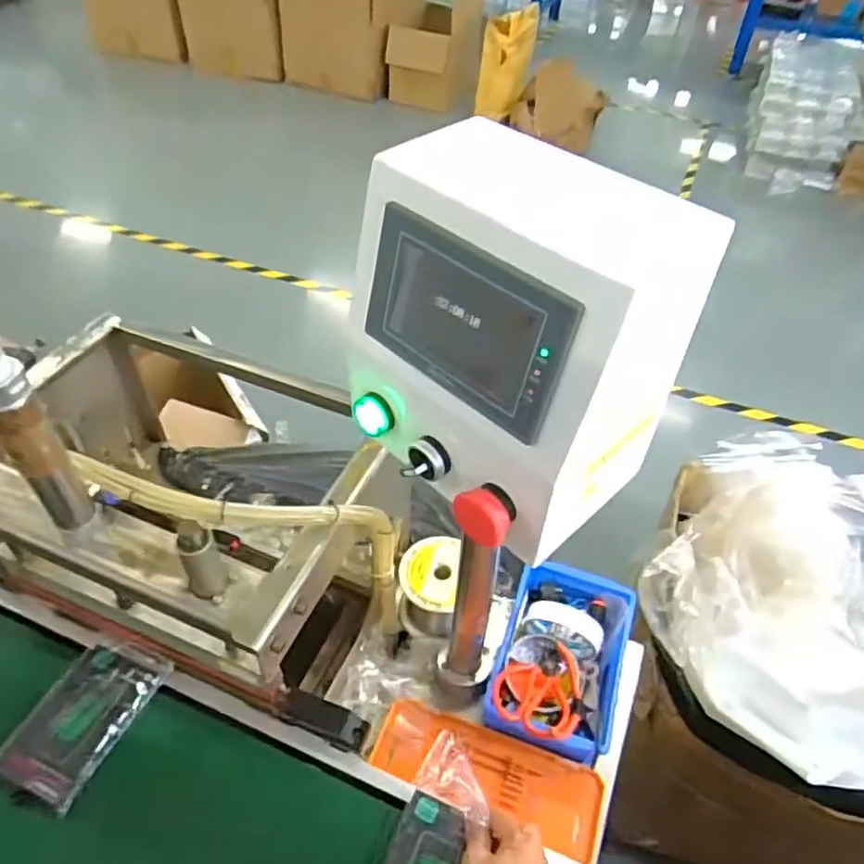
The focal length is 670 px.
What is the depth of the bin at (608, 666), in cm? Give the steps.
Endpoints: (593, 574), (540, 748)
Physical size ≈ 20.8 cm
Apparent size = √((593 - 540)² + (748 - 574)²) = 182 px
Distance = focal length · physical size / apparent size = 670 · 20.8 / 182 = 76.6 cm
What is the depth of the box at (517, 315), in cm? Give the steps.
Endpoints: (667, 193), (520, 561)
Physical size ≈ 25.3 cm
Apparent size = √((667 - 520)² + (561 - 193)²) = 396 px
Distance = focal length · physical size / apparent size = 670 · 25.3 / 396 = 42.8 cm
